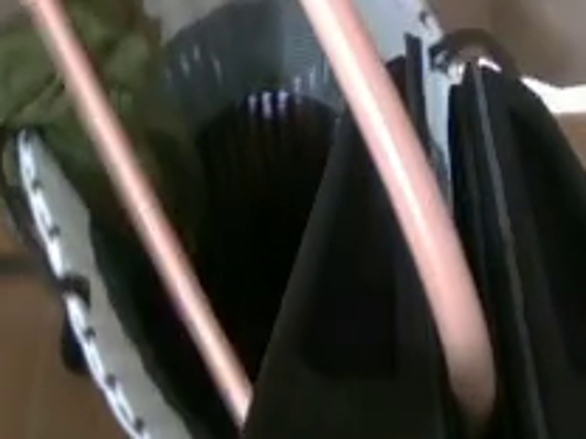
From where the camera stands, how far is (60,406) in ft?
3.584

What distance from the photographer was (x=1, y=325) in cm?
112.6

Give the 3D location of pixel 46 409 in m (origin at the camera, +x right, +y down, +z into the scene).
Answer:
(-0.274, 0.211, 1.094)

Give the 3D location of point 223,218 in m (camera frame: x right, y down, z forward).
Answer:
(-0.074, -0.004, 1.051)

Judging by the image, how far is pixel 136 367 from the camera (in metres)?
0.676

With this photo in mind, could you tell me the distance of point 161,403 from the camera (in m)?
0.674

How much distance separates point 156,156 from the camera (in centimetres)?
77.4

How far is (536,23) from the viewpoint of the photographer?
41.11 inches

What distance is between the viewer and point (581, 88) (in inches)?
45.61

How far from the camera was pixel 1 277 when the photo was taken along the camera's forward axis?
114.1cm

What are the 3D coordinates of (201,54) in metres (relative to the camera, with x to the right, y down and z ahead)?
(-0.093, -0.173, 0.966)

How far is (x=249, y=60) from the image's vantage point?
1001 mm
